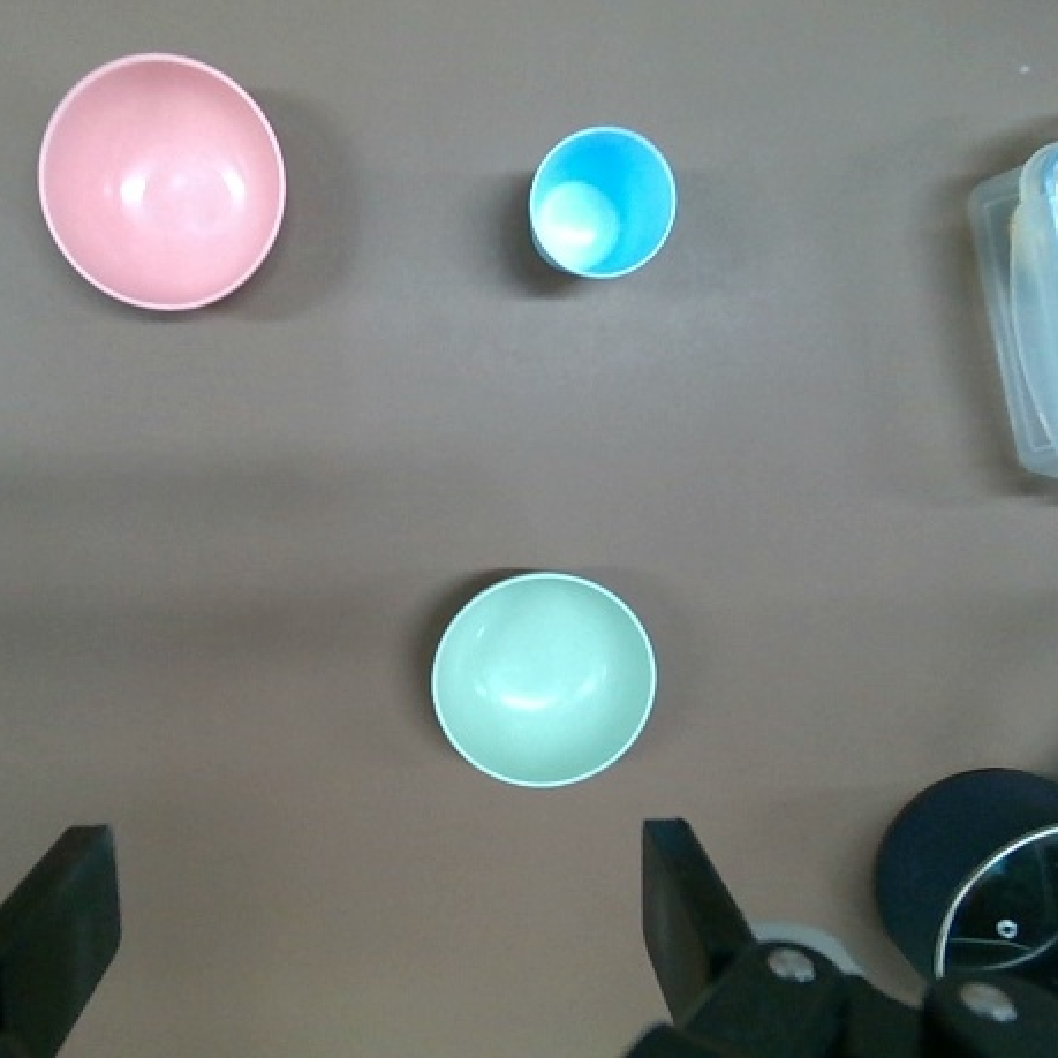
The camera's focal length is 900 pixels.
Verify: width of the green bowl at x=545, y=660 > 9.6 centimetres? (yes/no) Yes
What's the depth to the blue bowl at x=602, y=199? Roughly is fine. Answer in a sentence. It's 54 centimetres away.
